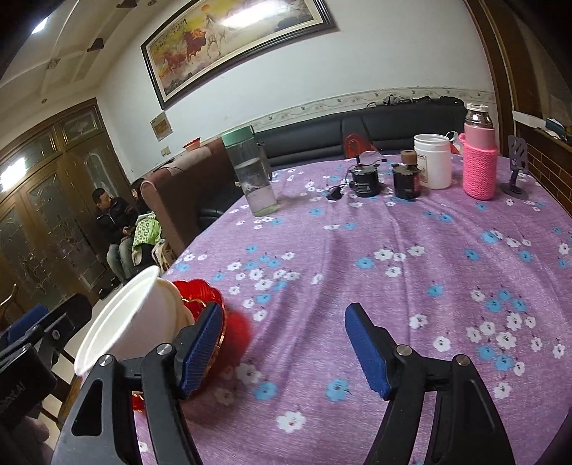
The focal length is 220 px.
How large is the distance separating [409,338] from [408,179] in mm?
302

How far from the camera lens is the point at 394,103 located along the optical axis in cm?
115.8

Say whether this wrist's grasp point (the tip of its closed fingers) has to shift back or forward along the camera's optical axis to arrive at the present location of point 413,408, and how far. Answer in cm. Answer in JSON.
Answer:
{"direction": "back", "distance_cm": 8.6}

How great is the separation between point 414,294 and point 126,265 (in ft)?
7.426

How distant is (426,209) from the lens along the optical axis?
328 millimetres

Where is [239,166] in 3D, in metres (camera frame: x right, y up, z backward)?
(-0.094, 0.174, -0.450)

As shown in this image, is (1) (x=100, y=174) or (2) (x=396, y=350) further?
(1) (x=100, y=174)

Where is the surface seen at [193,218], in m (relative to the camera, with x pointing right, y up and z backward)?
(-0.621, 0.196, -1.428)

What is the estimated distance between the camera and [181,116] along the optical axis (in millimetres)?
1828

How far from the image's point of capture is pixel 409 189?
1.193ft

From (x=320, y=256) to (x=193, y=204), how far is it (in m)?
1.317

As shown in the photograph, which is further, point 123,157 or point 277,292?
point 123,157

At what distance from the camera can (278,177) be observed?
68.5 cm

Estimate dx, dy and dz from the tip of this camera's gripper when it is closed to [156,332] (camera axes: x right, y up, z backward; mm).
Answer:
(-107, -36, -23)

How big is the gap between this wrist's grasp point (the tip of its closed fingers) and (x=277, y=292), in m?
0.162

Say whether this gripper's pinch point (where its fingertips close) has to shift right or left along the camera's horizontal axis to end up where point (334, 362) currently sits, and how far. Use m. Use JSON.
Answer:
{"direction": "right", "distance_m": 0.049}

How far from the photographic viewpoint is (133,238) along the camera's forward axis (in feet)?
5.911

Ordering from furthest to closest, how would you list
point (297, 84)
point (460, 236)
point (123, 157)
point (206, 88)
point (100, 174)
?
1. point (123, 157)
2. point (100, 174)
3. point (206, 88)
4. point (297, 84)
5. point (460, 236)

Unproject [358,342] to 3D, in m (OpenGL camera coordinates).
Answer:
(0.036, -0.045, -0.092)

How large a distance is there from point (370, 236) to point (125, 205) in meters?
2.450

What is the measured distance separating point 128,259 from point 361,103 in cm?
242.5

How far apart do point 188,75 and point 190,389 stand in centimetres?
239.4

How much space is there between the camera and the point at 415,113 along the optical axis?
1044mm

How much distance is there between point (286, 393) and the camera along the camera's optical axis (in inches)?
6.90

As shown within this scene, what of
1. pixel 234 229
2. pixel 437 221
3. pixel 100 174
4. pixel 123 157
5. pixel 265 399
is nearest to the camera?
pixel 265 399

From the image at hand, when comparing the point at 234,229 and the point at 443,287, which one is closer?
the point at 443,287

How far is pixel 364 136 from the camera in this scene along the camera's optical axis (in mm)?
1244
